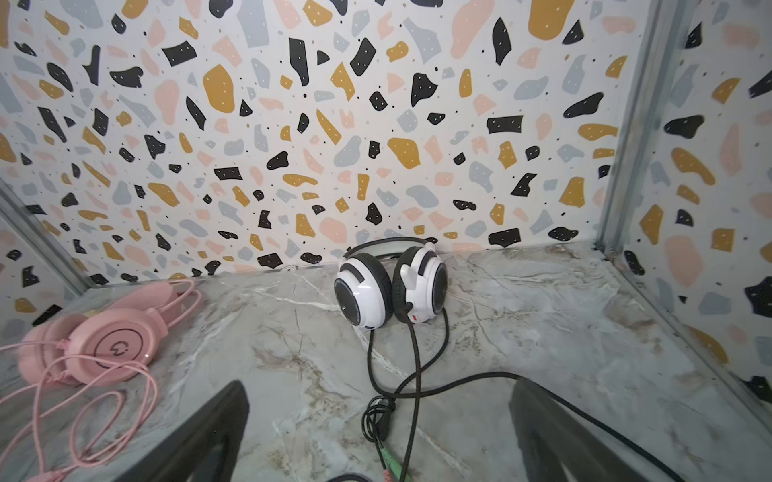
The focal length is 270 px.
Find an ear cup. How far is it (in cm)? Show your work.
Position in the image: (368, 260)
Edges: (363, 253), (392, 310)
Apparent size = √((392 - 363)² + (310 - 253)²) = 64 px
Actual size ≈ 8.2 cm
Distance from the camera = focal length · actual size / apparent size = 270 · 8.2 / 64 = 34.6 cm
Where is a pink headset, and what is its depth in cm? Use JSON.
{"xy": [100, 348], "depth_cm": 37.9}
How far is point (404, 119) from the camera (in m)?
0.438
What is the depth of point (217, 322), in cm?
48.0
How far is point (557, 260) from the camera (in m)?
0.442
